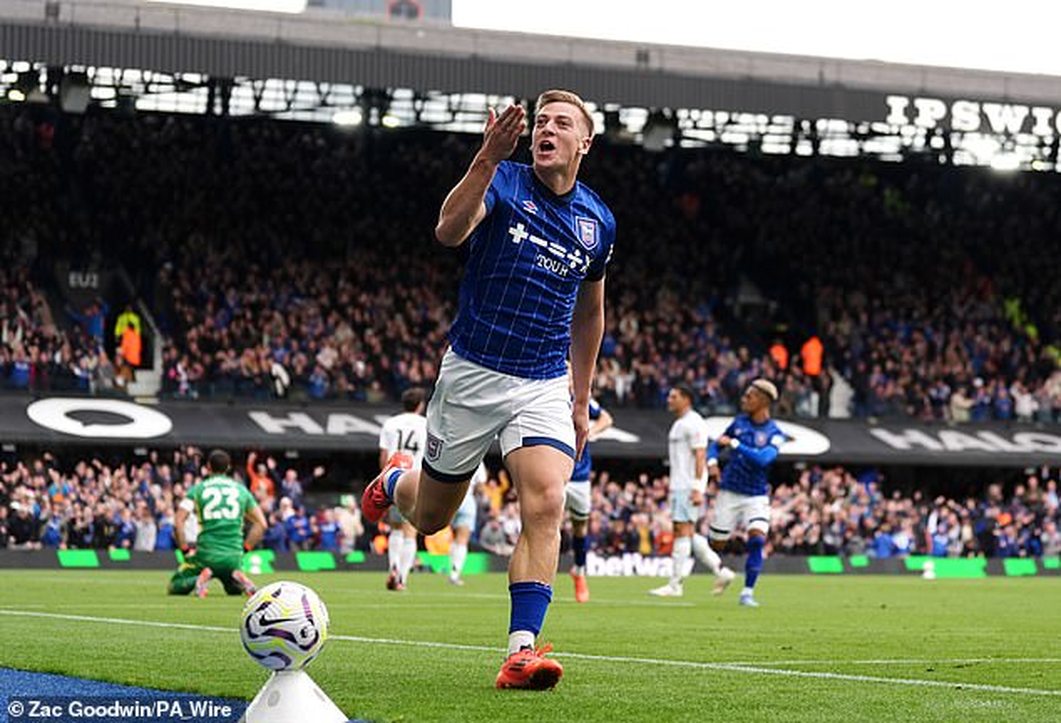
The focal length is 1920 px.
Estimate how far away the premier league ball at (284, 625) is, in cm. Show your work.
Opposite edges: (284, 580), (284, 670)
Actual size ≈ 29.4 cm
Apparent size = 670 − 580 = 90 px
Distance from the camera = focal length × actual size / apparent size = 1920 × 29.4 / 90 = 627.2 cm
